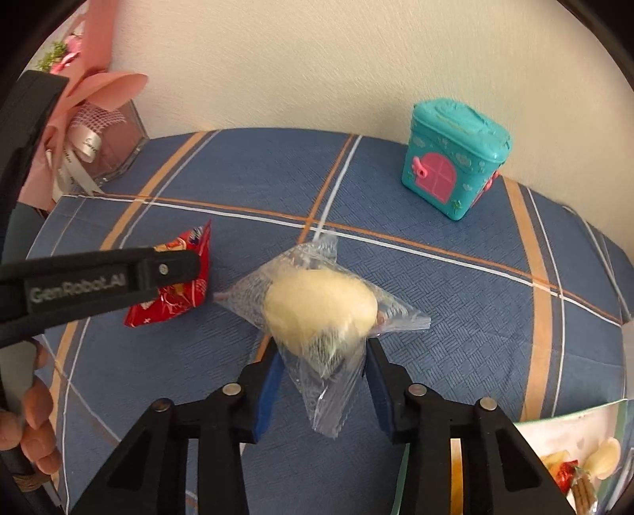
Q1. Estimate how far from the lens the point at (173, 153) is.
A1. Approx. 10.6 in

Q2. Does the gap between the lens and the point at (361, 393) exceed 2 in?
A2. Yep

Q3. the depth at the point at (529, 274)?
A3. Approx. 6.3 in

Q4. What is the depth value of the point at (504, 128)?
A4. Approx. 5.4 in

